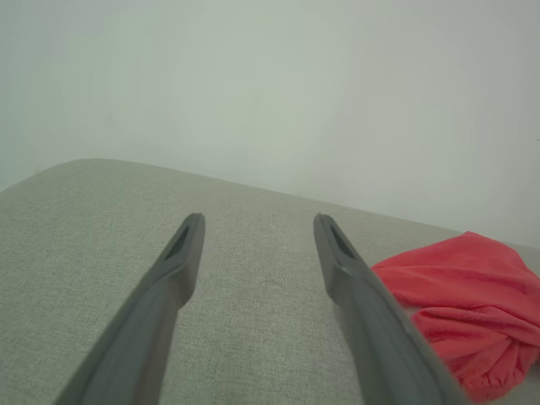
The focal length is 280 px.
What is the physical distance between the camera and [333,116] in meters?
0.620

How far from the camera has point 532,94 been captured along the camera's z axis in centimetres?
61.0

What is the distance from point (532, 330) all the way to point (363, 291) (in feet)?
0.815

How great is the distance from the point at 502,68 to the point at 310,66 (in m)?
0.401

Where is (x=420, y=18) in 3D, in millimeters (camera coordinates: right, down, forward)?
(292, -357, 547)

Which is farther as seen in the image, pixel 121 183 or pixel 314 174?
pixel 314 174

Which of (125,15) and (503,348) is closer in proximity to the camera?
(503,348)

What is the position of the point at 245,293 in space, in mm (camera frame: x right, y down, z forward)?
(-23, 86, 253)

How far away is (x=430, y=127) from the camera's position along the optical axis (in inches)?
25.05

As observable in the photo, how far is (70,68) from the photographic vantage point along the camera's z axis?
553mm

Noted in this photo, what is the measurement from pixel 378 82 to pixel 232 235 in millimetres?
482

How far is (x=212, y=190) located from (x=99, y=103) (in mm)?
394

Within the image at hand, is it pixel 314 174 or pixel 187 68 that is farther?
pixel 314 174

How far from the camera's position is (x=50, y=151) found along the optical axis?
0.625 m

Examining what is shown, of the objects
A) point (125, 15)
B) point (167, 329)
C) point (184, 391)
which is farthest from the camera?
point (125, 15)

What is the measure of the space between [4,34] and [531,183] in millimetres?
1269

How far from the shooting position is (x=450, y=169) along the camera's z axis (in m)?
0.678

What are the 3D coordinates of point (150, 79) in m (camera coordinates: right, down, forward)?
(-0.259, -0.267, 0.573)

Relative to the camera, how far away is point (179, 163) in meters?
0.651

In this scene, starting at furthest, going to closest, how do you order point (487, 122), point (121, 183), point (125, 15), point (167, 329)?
point (487, 122), point (125, 15), point (121, 183), point (167, 329)

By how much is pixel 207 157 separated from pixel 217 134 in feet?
0.200

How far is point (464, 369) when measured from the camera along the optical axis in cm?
20.6

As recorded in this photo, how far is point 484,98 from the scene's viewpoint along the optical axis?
61.3cm
